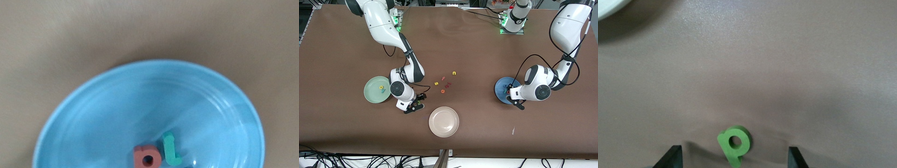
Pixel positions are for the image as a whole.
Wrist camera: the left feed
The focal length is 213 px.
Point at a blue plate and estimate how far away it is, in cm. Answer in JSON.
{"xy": [78, 123], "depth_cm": 17.0}
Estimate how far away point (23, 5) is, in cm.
14.9
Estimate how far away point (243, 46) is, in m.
0.185
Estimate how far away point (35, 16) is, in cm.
15.3
